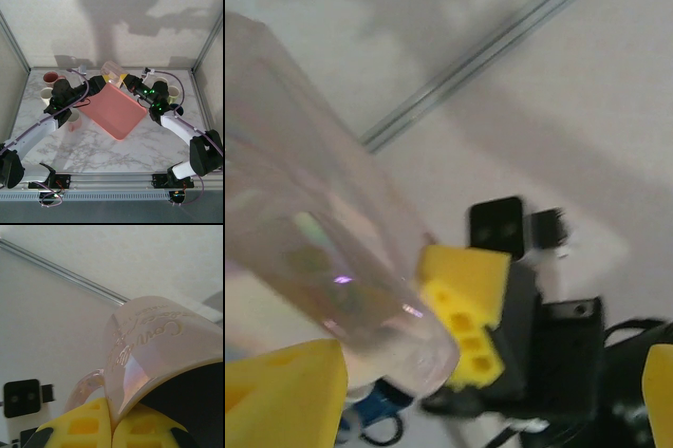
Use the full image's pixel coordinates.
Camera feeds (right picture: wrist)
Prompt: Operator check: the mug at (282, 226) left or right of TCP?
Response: left

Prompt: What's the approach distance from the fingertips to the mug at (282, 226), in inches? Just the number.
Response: 0.8

